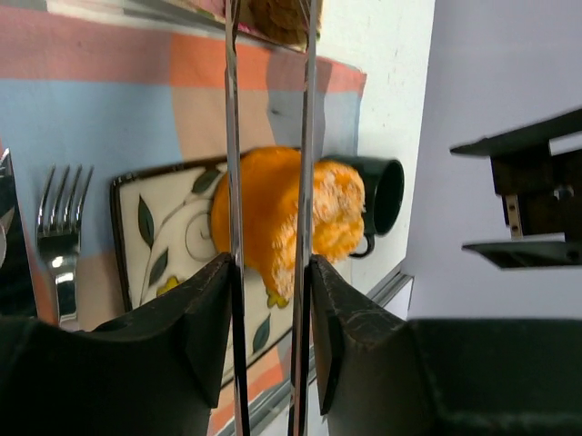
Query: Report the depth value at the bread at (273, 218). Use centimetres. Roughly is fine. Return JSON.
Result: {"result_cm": 24}
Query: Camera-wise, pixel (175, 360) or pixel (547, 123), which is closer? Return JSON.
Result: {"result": "pixel (175, 360)"}
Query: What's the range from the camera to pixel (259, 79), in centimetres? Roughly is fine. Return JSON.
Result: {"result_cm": 31}
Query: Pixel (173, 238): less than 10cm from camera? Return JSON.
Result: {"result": false}
